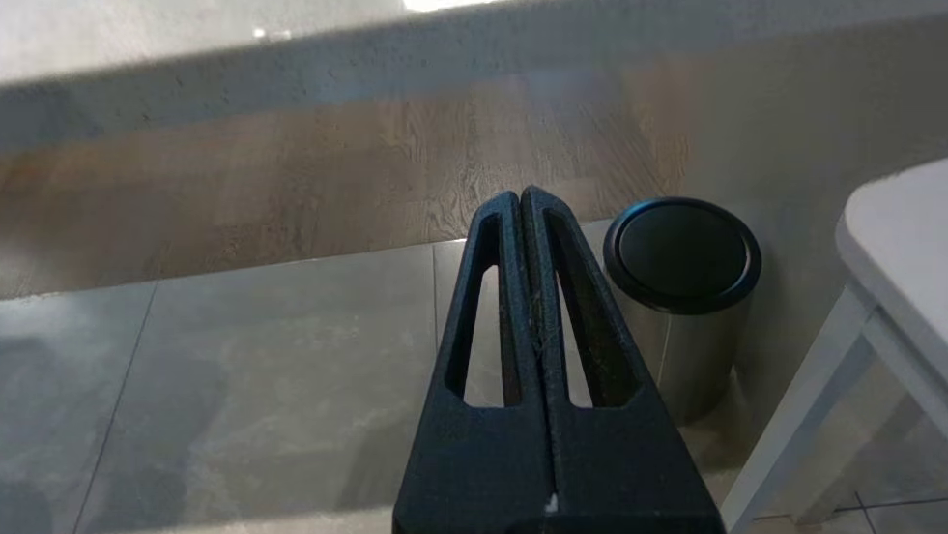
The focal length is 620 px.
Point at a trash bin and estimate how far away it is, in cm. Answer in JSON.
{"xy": [681, 253], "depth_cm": 82.6}
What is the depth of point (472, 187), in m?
1.371
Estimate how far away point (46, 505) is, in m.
1.003
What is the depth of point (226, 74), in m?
0.285
